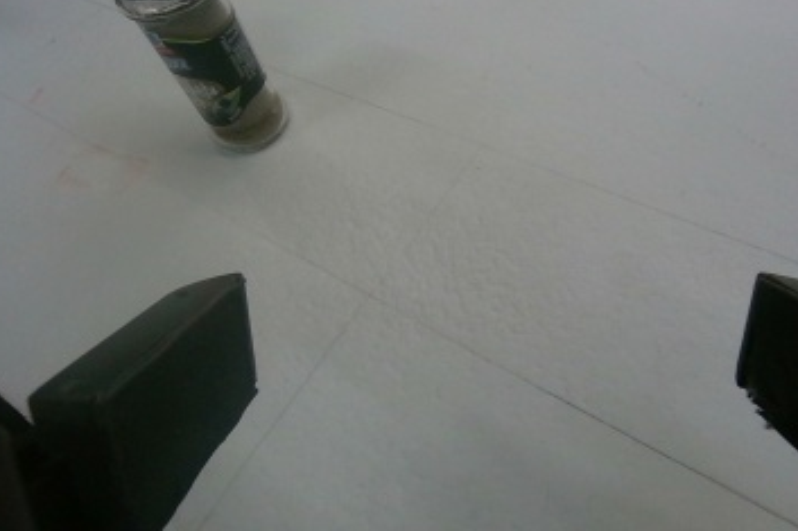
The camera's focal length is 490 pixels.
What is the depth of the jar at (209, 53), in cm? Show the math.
Real size ≈ 3.5 cm
Edges: (177, 78), (242, 29)
Size in the image = √((242 − 177)² + (78 − 29)²) = 81 px
Depth = focal length × real size ÷ size in the image = 490 × 3.5 ÷ 81 = 21.2 cm
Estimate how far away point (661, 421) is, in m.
0.164
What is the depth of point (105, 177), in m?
0.253
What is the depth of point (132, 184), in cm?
24.9
